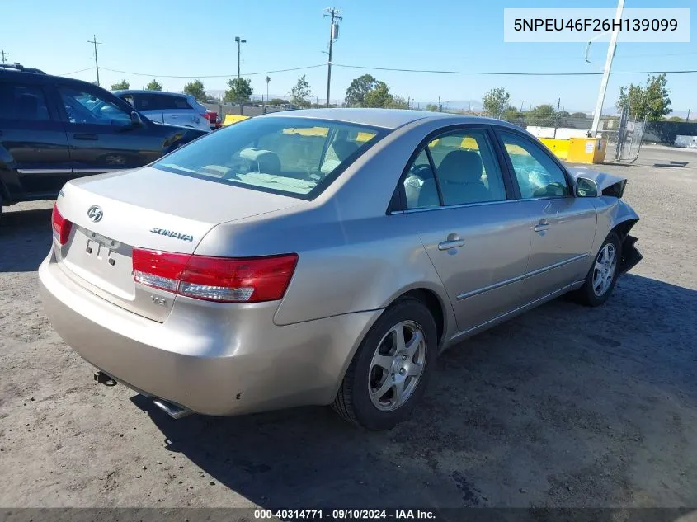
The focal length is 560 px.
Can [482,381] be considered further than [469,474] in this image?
Yes

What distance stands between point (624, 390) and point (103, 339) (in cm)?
315

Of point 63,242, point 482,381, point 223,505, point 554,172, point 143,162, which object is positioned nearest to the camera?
point 223,505

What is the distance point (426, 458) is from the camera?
278 centimetres

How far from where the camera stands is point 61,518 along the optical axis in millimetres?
2264

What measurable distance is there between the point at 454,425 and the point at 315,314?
124 cm

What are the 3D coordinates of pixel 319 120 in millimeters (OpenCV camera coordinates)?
(-175, -851, 3385)

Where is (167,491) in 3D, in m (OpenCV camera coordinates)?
(-0.79, 1.01, 2.44)

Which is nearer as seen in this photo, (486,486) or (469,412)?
(486,486)

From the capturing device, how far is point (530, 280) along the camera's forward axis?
3.92 meters

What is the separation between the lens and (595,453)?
9.59 ft

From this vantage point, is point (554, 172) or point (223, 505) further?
point (554, 172)

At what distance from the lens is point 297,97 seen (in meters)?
73.5

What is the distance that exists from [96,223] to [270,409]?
1.15 m

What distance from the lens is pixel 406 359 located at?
3.01 metres

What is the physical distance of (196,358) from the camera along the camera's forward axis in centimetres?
216

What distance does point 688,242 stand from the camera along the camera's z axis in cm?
821

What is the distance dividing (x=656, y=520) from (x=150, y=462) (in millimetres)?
2323

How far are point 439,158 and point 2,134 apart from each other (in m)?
5.40

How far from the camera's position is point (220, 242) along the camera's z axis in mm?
2154

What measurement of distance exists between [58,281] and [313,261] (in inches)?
54.7

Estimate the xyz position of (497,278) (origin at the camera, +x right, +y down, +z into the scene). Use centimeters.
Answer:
(94, 11, 352)

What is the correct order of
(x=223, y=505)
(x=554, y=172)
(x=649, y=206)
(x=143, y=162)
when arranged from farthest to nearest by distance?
1. (x=649, y=206)
2. (x=143, y=162)
3. (x=554, y=172)
4. (x=223, y=505)
